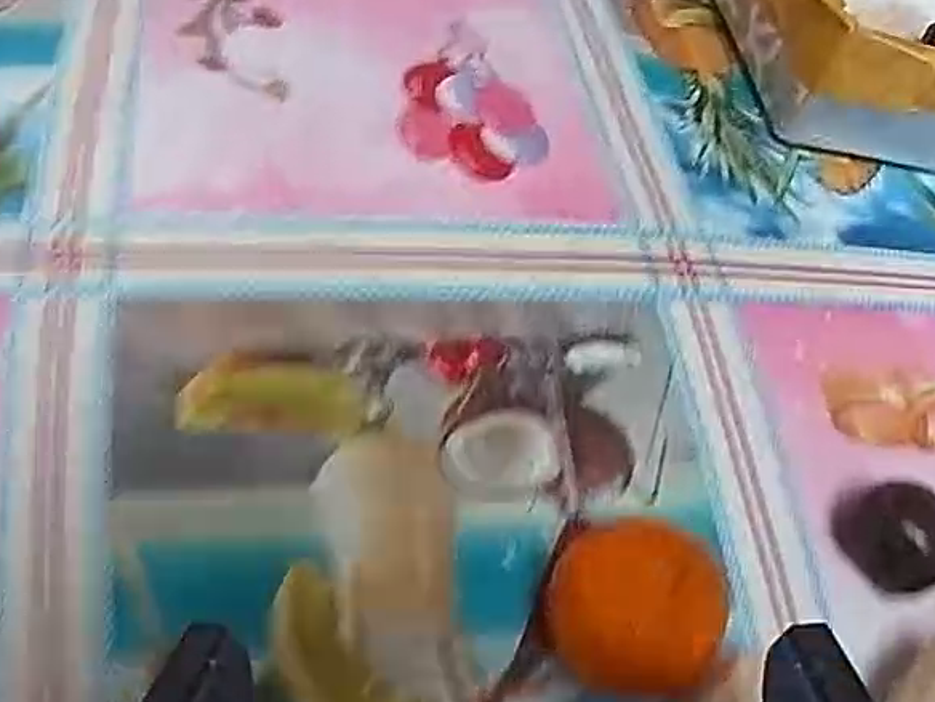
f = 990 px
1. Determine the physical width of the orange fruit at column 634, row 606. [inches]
1.3
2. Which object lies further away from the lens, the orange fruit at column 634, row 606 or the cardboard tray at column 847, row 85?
cardboard tray
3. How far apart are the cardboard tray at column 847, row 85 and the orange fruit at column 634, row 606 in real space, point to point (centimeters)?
17.7
